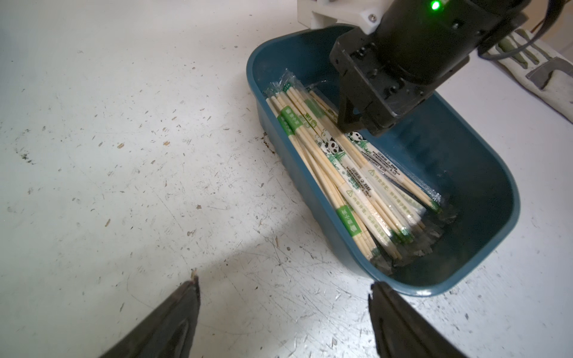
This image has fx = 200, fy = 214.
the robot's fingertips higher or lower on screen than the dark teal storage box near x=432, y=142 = lower
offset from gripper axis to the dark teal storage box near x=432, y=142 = 16 centimetres right, then 2 centimetres up
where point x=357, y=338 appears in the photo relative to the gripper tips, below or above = below
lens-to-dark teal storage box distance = 22 centimetres
